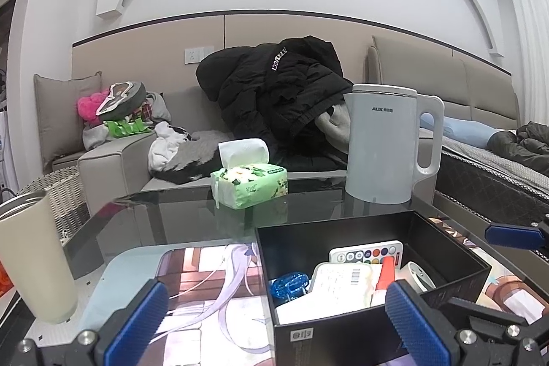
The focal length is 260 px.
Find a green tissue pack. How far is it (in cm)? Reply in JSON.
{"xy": [250, 185], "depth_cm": 44.2}
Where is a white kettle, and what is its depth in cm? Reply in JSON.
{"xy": [384, 145], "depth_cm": 44.3}
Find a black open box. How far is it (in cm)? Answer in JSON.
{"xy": [337, 343], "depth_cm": 14.1}
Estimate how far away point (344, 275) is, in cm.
20.7
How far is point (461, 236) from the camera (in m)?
0.337
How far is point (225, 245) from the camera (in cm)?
34.6
